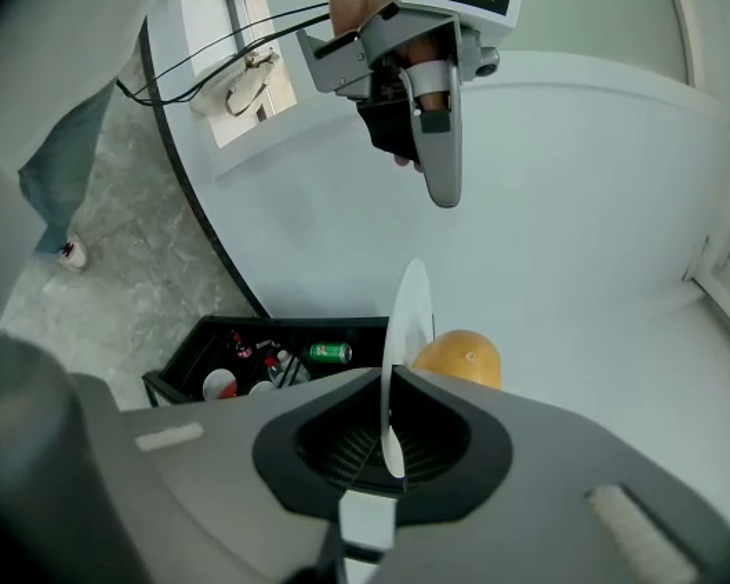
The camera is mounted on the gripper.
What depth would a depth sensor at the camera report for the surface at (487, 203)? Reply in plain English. Its depth is about 20.9 inches.
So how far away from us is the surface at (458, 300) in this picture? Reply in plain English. I'd estimate 31.4 inches.
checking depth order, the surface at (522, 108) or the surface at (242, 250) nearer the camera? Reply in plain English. The surface at (522, 108) sits closer.
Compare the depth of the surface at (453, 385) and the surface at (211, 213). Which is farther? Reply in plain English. The surface at (211, 213) is the more distant one.
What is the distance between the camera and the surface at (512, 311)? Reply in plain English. About 30.2 inches.
